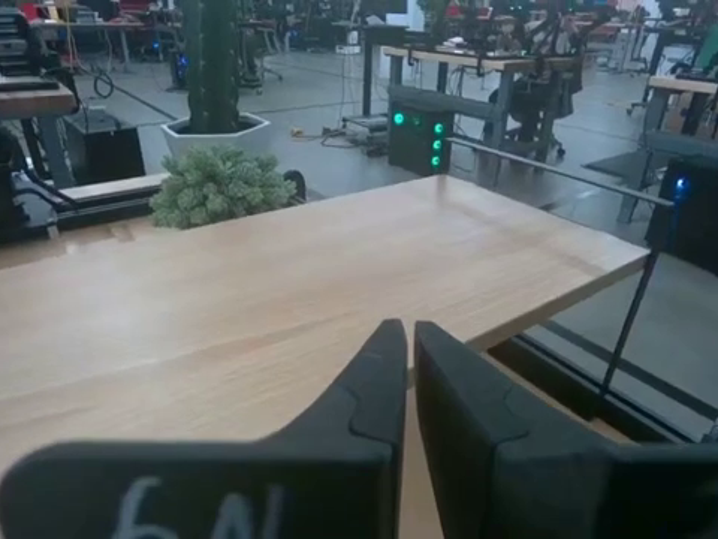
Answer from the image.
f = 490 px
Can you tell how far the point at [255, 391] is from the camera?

199 mm

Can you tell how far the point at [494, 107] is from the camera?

3680 mm

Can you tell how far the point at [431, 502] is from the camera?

321 mm

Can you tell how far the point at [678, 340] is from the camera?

2022 mm

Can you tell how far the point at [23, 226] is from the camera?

654 mm

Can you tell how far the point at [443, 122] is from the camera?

3793 mm

